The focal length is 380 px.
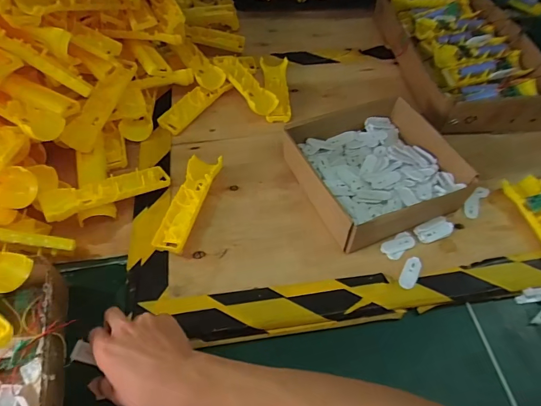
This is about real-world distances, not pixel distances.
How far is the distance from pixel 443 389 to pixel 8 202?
569 millimetres

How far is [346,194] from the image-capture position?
0.551 meters

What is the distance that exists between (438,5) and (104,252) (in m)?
0.808

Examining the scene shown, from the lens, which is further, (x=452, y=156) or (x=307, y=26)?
(x=307, y=26)

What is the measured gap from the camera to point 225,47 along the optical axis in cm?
77.9

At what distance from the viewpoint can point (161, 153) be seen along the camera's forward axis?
2.018ft

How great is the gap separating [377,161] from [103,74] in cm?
43.7

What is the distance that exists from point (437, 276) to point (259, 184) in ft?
0.927

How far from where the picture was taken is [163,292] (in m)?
0.468

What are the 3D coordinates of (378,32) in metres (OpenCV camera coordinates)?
(0.236, -0.372, 0.832)

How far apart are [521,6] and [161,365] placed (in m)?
1.104

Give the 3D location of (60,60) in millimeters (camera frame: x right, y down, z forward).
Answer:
(-296, -201, 551)

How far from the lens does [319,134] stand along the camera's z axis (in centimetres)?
61.0

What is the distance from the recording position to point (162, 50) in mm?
749

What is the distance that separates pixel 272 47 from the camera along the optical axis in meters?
0.809

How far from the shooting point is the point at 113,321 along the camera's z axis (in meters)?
0.393

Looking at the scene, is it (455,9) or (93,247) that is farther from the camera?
(455,9)

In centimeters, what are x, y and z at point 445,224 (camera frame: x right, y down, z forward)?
(24.2, 3.0, 51.9)

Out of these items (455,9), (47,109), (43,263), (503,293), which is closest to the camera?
(43,263)

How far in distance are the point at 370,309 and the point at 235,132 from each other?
358mm

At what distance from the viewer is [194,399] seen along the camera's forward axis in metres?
0.325

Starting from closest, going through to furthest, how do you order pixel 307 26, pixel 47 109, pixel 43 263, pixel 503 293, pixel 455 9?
1. pixel 43 263
2. pixel 503 293
3. pixel 47 109
4. pixel 455 9
5. pixel 307 26

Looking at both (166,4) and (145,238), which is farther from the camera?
(166,4)
